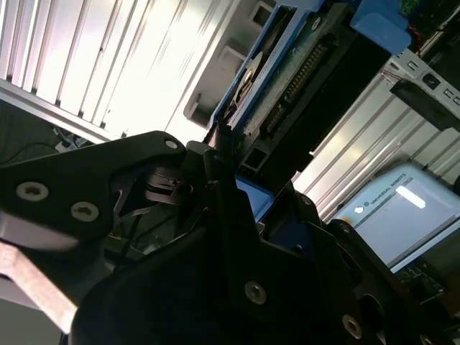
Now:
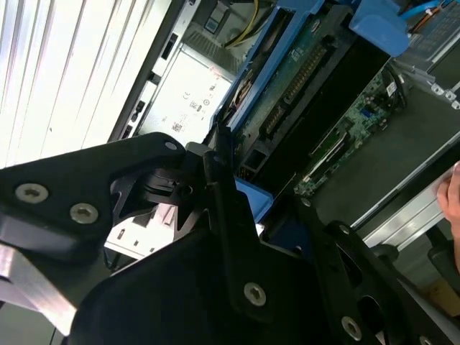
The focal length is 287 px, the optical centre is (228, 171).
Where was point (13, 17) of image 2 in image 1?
out of view
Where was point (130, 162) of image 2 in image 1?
on the gripper
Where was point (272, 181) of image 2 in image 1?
moved
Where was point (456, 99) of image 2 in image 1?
out of view
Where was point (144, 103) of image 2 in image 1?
out of view
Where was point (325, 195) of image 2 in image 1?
[446, 71]
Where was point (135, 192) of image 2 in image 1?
on the gripper
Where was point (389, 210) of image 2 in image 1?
out of view
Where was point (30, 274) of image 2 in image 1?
on the gripper
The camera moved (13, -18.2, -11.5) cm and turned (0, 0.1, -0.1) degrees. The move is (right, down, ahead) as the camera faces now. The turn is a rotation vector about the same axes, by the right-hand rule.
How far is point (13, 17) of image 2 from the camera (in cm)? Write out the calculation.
Match in image 1: out of view, so can't triangulate
Estimated depth ≈ 41.7 cm
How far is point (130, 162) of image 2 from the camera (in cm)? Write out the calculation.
Match in image 1: it moves with the camera, so can't triangulate
Estimated depth ≈ 9.0 cm
